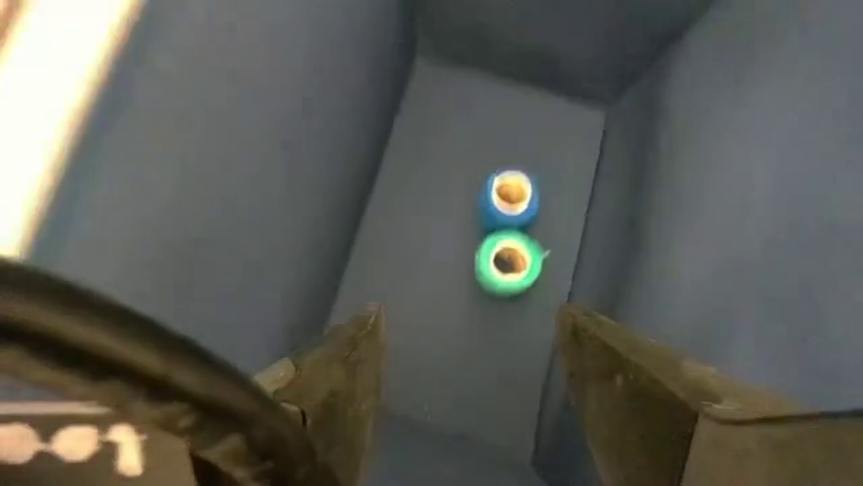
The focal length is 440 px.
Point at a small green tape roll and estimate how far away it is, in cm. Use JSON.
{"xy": [510, 254], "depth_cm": 34.4}
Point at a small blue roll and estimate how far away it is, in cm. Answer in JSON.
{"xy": [510, 191], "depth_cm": 35.4}
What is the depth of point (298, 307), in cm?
30.8
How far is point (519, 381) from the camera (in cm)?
36.6
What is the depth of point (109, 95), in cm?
13.9
